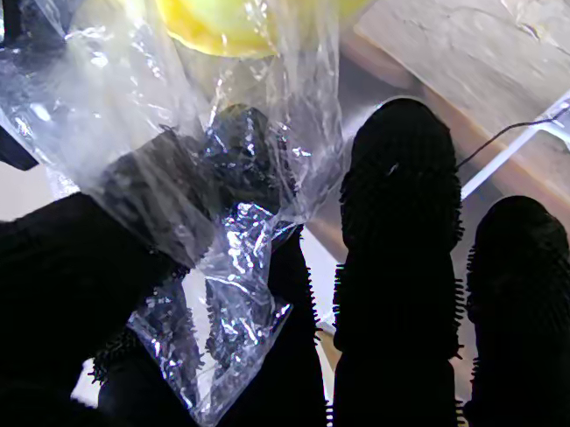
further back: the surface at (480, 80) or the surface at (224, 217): the surface at (480, 80)
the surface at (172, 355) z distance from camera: 0.10 meters
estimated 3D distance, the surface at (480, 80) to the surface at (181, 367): 0.33 meters
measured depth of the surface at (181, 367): 0.10 meters
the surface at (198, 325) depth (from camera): 0.10 meters
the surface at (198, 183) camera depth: 0.09 meters
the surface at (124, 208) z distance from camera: 0.09 meters
